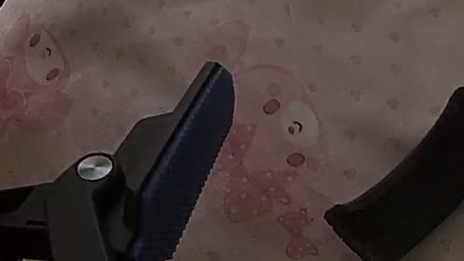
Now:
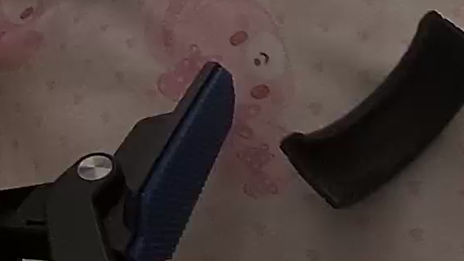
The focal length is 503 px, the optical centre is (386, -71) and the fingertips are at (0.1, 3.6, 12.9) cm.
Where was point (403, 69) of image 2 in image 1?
[433, 138]
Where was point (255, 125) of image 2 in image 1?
[293, 191]
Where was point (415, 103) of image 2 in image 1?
[444, 168]
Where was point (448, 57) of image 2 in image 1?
out of view
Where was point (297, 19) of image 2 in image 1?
[328, 87]
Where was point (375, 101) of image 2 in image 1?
[407, 168]
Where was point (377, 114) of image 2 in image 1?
[409, 179]
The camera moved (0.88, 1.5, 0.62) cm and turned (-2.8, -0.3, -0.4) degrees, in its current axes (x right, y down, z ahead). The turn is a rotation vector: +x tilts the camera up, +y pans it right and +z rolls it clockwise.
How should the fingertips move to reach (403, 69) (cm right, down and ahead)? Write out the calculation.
Same point in image 1: (433, 138)
Lens distortion: too large to triangulate
Estimated depth ≈ 12.1 cm
Right of the camera = (x - centre x) × depth / focal length = (403 - 386) × 12.1 / 503 = 0.4 cm
Down from the camera = (y - centre y) × depth / focal length = (69 - (-71)) × 12.1 / 503 = 3.4 cm
From the fingertips = (right, down, depth) - fingertips = (0.4, 3.4, 12.1) - (0.1, 3.6, 12.9) = (0.3, -0.2, -0.8) cm
Between the fingers? yes
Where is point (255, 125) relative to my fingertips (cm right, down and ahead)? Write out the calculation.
Same point in image 1: (293, 191)
Lens distortion: large, but it has little effect on this depth
Without the rotation = (293, 191) rotated by (2.8, 0.3, 0.4) degrees = (296, 160)
Disparity in x = 296 - 255 = 41 px
Pixels from centre = 296 - 386 = -90 px
Depth = (focal length × move right - pixels from centre × move ahead) / disparity = (503 × 0.88 - (-90) × 0.62) / 41 = (442.64 - (-55.8)) / 41 = 498.44 / 41 = 12.2 cm
Right of the camera ≈ -3.4 cm
Down from the camera ≈ 5.2 cm
From the fingertips = (right, down, depth) - fingertips = (-3.4, 5.2, 12.2) - (0.1, 3.6, 12.9) = (-3.5, 1.6, -0.7) cm
Between the fingers? maybe
